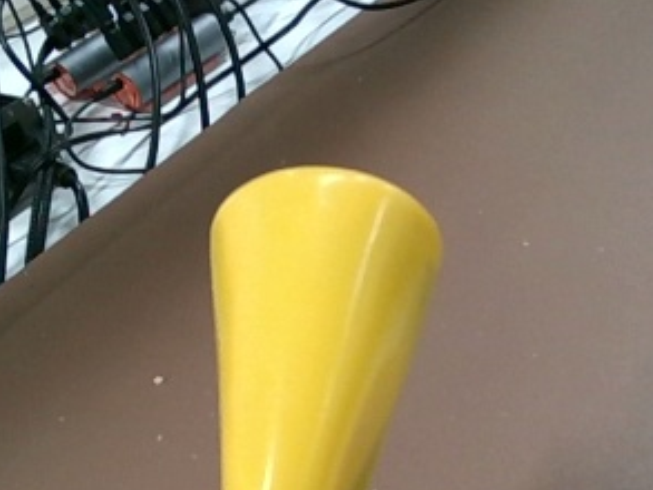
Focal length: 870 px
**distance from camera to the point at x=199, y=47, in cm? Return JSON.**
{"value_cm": 66.3}

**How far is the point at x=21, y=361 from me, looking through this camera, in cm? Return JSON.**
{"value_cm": 42.5}

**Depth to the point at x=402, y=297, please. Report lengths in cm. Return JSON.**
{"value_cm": 14.4}

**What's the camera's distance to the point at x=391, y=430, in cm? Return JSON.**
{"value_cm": 32.5}

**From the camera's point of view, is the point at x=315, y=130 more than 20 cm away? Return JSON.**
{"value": true}

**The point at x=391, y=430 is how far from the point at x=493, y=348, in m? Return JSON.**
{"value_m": 0.057}

